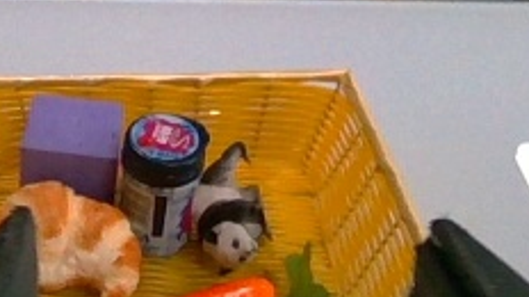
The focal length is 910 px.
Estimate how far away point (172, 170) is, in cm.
50.0
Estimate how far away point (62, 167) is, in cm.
53.6
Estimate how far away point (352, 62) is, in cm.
76.7
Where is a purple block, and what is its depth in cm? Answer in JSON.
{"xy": [71, 138], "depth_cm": 54.2}
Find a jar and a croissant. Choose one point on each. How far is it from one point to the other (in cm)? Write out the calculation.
Jar: pixel (163, 156), depth ≈ 50.0 cm
Croissant: pixel (85, 236), depth ≈ 50.6 cm
Offset in the image plane ≈ 6.2 cm
Depth offset = 50.6 - 50.0 = 0.6 cm
Total distance = √(offset in the image plane² + depth offset²) = √(6.2² + 0.6²) = 6.2 cm
